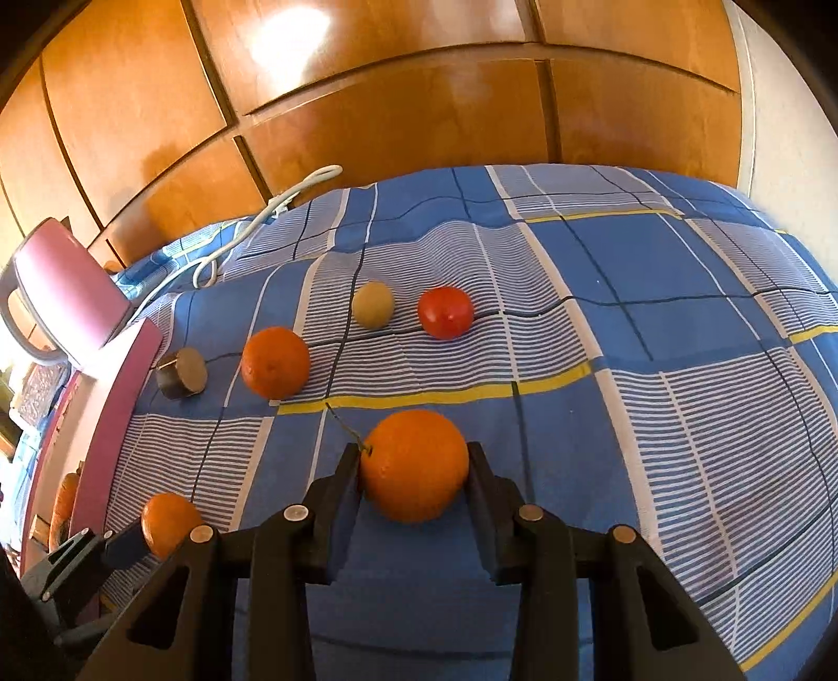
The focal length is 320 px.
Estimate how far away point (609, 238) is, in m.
0.193
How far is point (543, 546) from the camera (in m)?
0.064
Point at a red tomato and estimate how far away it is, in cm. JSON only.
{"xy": [445, 312], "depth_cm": 15.8}
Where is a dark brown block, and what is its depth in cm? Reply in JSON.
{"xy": [182, 373], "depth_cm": 17.6}
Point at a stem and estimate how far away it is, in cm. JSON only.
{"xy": [352, 432], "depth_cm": 14.4}
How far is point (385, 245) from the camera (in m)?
0.248
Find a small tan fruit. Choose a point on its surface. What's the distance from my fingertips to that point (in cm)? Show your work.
Where the fingertips would meet: pixel (414, 454), depth ≈ 12.9 cm
Small tan fruit: pixel (372, 304), depth ≈ 18.1 cm
Ahead = object depth - fingertip depth = 18.1 - 12.9 = 5.2 cm
Right of the fingertips ≈ -2.3 cm
Down from the fingertips ≈ -7.1 cm
Total distance = √(ahead² + right² + down²) = √(5.2² + (-2.3)² + (-7.1)²) = 9.1 cm
